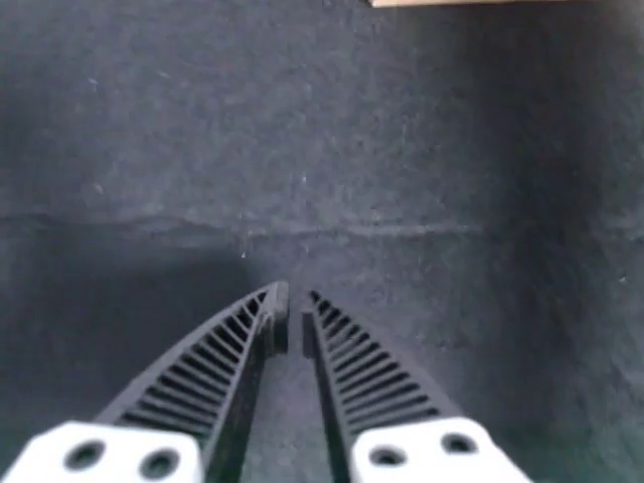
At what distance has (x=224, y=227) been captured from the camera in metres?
0.16

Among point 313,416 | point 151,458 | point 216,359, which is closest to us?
point 151,458

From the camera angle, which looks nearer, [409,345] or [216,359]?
[216,359]

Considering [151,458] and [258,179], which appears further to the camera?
[258,179]

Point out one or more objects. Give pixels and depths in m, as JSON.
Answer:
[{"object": "table", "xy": [303, 152], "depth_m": 0.166}]

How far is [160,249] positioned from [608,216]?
15.9 centimetres

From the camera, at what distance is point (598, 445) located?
14.8 centimetres

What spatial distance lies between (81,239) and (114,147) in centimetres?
3.5

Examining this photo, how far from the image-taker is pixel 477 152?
0.17 m

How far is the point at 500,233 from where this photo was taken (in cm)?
16.3

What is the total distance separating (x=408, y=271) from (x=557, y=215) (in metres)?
0.06

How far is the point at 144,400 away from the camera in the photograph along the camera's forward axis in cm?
8.0

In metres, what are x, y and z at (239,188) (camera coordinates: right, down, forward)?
(-0.026, -0.016, 0.162)

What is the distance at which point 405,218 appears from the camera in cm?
16.3

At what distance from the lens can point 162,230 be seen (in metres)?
0.16

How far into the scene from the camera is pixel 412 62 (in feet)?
0.58

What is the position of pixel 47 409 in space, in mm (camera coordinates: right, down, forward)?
(-83, 55, 144)

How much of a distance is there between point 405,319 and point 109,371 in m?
0.10
